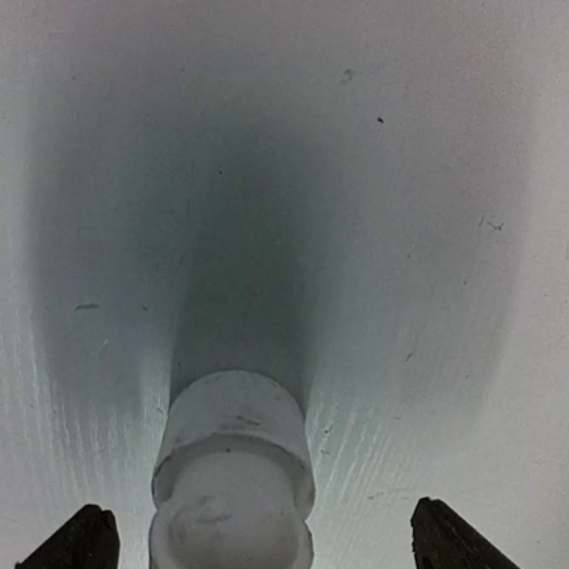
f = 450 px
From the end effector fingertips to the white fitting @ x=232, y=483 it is 2.2cm.
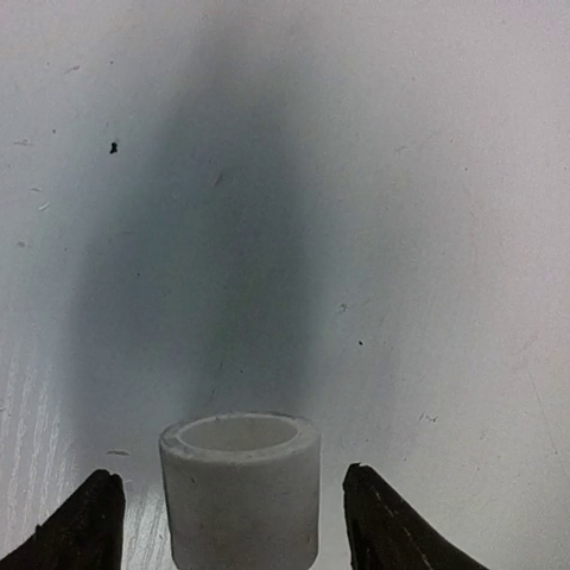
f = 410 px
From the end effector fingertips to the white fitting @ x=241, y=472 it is 3.3cm.
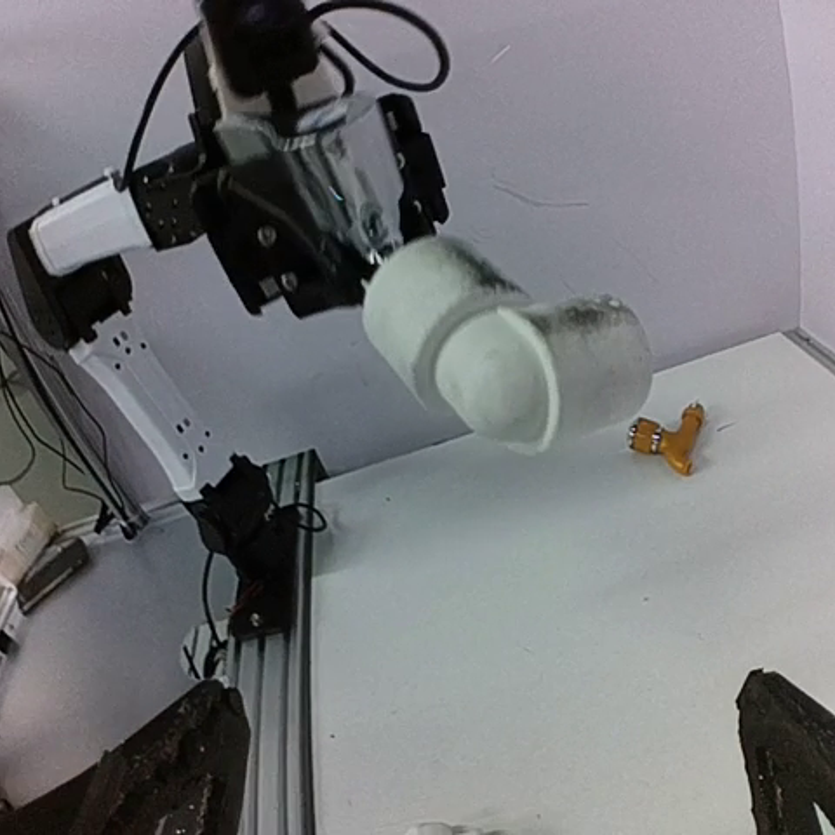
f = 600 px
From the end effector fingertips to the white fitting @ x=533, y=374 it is 6.6cm.
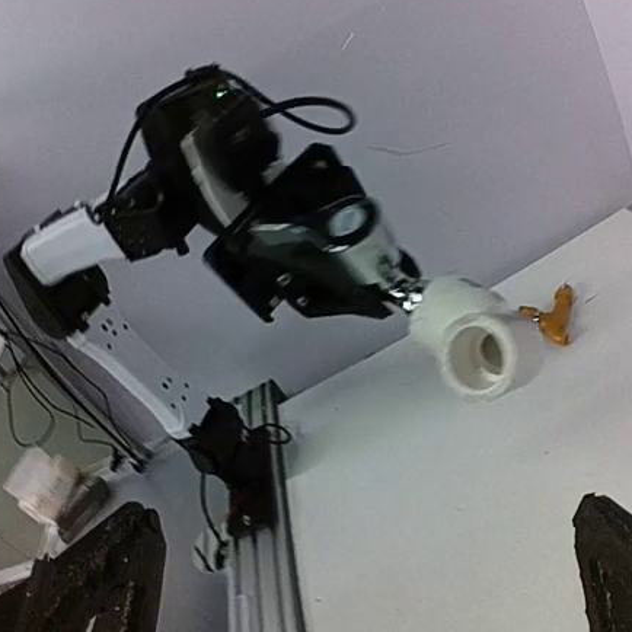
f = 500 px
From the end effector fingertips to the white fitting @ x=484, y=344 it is 11.4cm.
